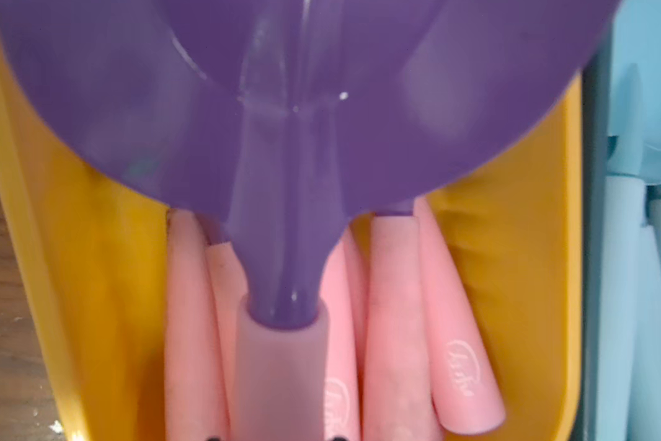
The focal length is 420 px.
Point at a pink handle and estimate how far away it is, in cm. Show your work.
Pixel: (197, 413)
Edge pixels: (164, 357), (220, 355)
Apparent span = sqrt((220 - 164)^2 + (357 - 355)^2) = 56 px
Real span: about 1.8 cm
Distance from the camera = focal length * real span / apparent span = 420 * 1.8 / 56 = 13.5 cm
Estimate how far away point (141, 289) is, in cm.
16.0
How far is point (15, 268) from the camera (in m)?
0.160
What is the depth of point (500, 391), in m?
0.160
